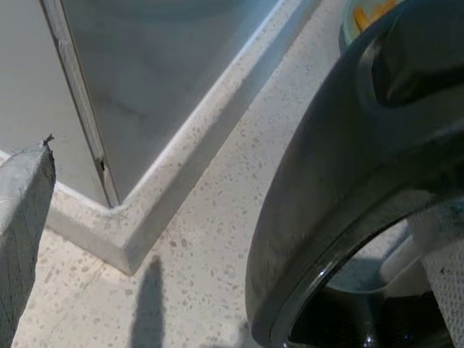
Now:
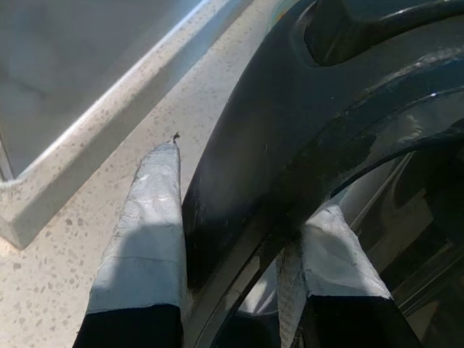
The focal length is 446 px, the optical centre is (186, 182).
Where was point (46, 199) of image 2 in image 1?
[151, 223]
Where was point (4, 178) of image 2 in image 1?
[110, 205]
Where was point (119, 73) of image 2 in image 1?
[204, 90]
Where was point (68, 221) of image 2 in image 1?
[172, 243]
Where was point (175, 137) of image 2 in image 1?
[264, 147]
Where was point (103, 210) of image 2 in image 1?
[205, 229]
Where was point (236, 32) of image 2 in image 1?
[308, 35]
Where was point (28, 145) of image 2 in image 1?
[130, 169]
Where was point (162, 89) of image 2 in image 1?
[245, 102]
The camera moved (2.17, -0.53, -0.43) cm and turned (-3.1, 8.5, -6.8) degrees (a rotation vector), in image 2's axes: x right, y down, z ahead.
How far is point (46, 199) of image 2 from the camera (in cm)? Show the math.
Same point in image 1: (151, 223)
Lens distortion: small
Corrected for the turn = (151, 223) rotated by (3.1, -8.5, 6.8) degrees = (80, 191)
Parallax in x = 80 - 46 = 34 px
Pixels from centre = 80 - 186 = -106 px
Depth = (focal length * move right - pixels from centre * move ahead) / parallax = (446 * 2.17 - (-106) * (-0.43)) / 34 = (967.82 - 45.58) / 34 = 922.24 / 34 = 27.1 cm
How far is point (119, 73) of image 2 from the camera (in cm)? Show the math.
Same point in image 1: (204, 90)
Lens distortion: small
Corrected for the turn = (204, 90) rotated by (3.1, -8.5, 6.8) degrees = (150, 63)
Parallax in x = 150 - 119 = 31 px
Pixels from centre = 150 - 186 = -36 px
Depth = (focal length * move right - pixels from centre * move ahead) / parallax = (446 * 2.17 - (-36) * (-0.43)) / 31 = (967.82 - 15.48) / 31 = 952.34 / 31 = 30.7 cm
